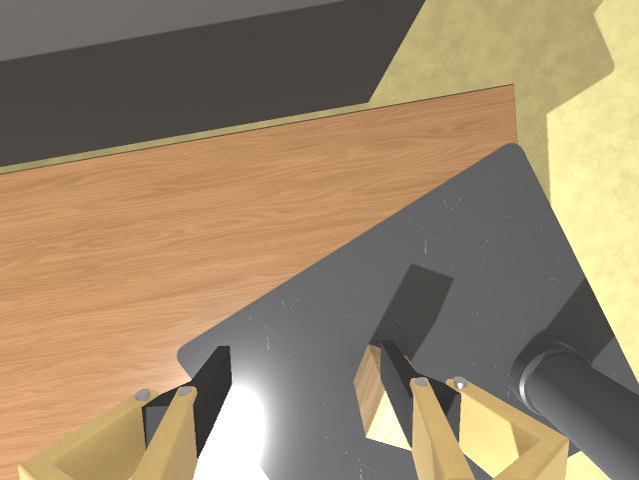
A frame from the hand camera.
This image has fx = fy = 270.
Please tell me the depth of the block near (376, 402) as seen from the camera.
257 millimetres or so.
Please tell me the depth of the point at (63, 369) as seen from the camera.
325 millimetres or so.
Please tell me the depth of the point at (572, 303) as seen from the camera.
327 millimetres or so.
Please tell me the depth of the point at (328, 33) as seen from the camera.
503 millimetres or so.
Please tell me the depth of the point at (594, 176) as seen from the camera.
988 millimetres or so.
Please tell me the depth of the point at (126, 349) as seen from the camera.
324 millimetres or so.
